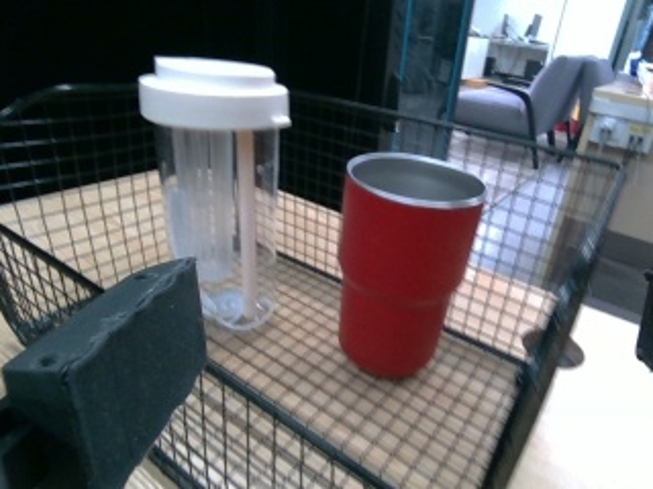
- Guess the length of the red cup near (x=411, y=263).
- I make the red cup near (x=411, y=263) about 14.8 centimetres.
- The red cup near (x=411, y=263) — depth?
- About 24.5 centimetres.
- Would the red cup near (x=411, y=263) go between two walls 13 centimetres apart?
- yes
